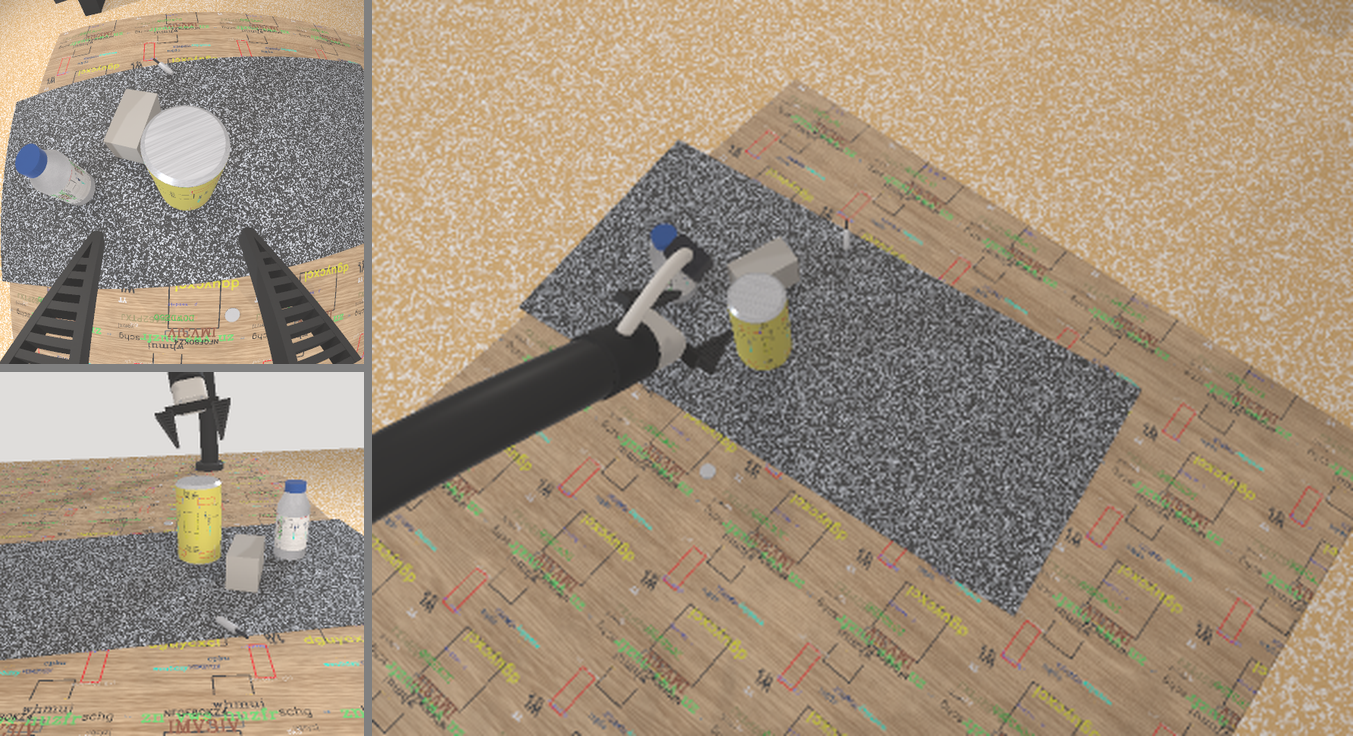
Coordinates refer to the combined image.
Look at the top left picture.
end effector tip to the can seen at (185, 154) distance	7.1 centimetres
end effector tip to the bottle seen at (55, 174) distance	15.1 centimetres
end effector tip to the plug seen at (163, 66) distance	29.6 centimetres
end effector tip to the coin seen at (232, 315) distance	19.8 centimetres
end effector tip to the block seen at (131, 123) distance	18.0 centimetres
